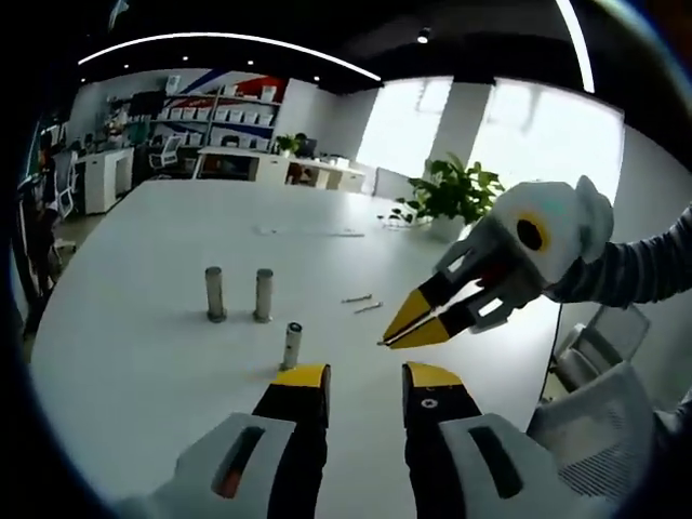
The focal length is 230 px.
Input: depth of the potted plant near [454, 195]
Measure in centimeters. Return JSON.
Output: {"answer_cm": 78}
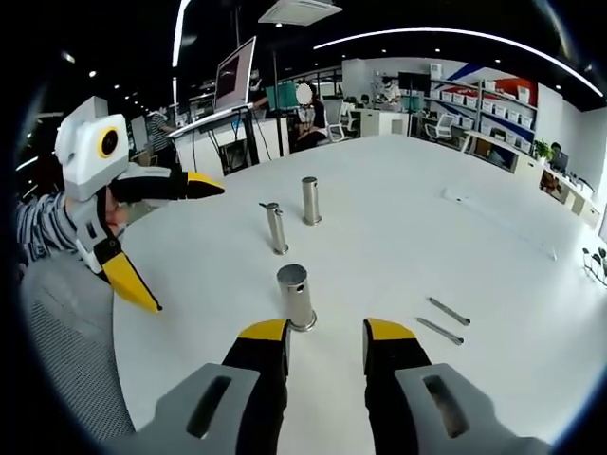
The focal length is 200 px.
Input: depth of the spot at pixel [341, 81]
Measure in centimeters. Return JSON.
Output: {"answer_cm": 460}
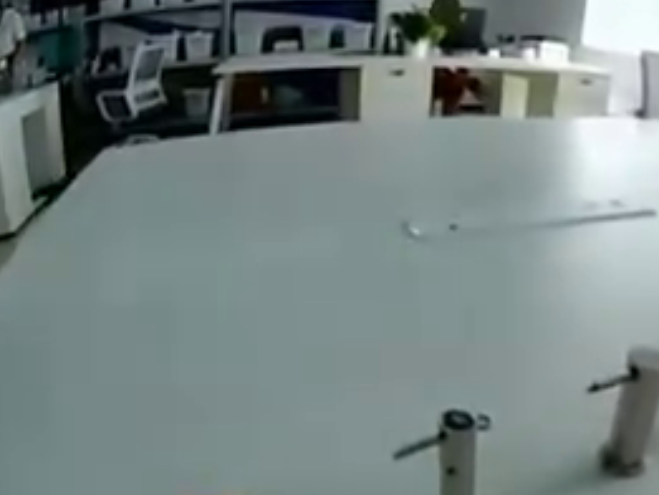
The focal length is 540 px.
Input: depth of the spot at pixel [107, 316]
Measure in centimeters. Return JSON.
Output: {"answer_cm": 40}
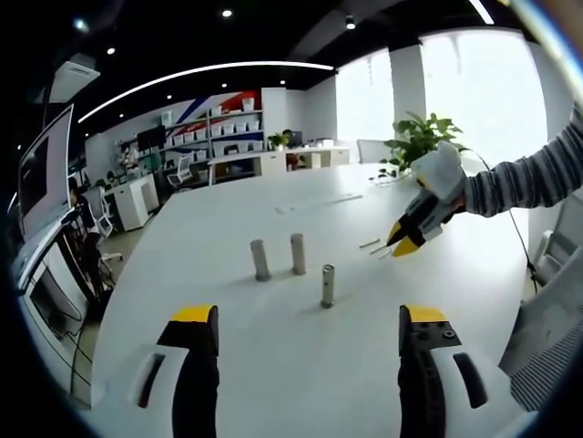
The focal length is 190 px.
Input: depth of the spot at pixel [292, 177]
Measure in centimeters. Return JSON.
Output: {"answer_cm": 97}
